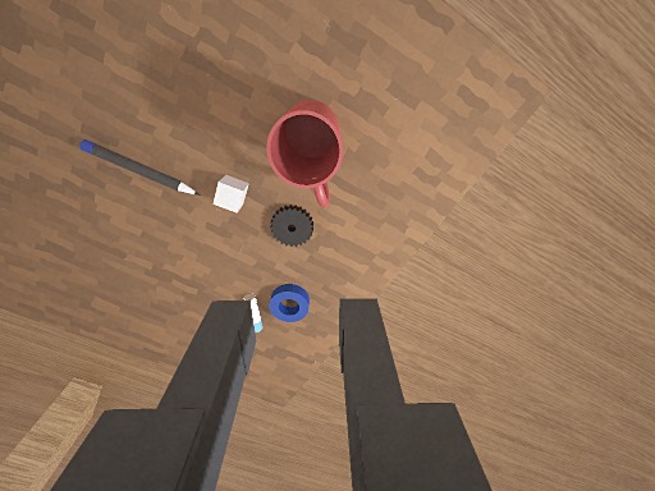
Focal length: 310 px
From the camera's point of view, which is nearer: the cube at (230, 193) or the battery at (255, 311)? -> the cube
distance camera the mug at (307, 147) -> 361 mm
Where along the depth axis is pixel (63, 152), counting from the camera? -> 370 mm
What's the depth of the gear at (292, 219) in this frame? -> 398 mm
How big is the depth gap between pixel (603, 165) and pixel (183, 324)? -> 780 mm
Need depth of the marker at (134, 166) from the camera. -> 365 mm
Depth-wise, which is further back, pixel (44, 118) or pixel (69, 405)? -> pixel (69, 405)
